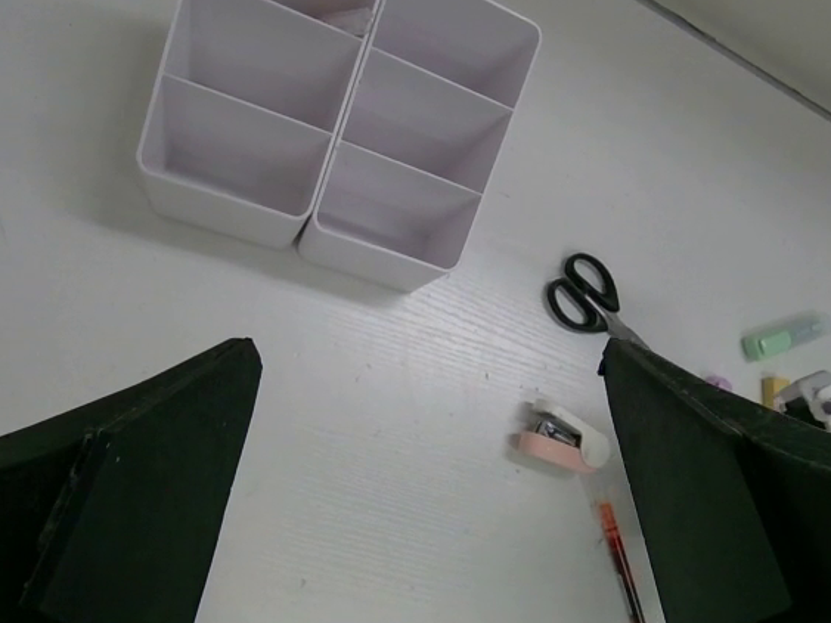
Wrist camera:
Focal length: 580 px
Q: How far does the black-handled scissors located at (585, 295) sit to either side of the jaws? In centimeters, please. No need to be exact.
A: About 11 cm right, I think.
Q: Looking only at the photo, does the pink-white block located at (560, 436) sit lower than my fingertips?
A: Yes.
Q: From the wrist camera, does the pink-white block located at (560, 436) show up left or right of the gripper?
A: Right, no doubt.
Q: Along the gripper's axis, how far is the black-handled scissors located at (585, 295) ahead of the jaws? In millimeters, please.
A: I'd say 211 mm.
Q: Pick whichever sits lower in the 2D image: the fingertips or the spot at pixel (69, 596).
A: In the 2D image, the spot at pixel (69, 596) appears lower than the fingertips.
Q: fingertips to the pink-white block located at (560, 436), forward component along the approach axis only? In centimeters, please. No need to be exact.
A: It's 10 cm.
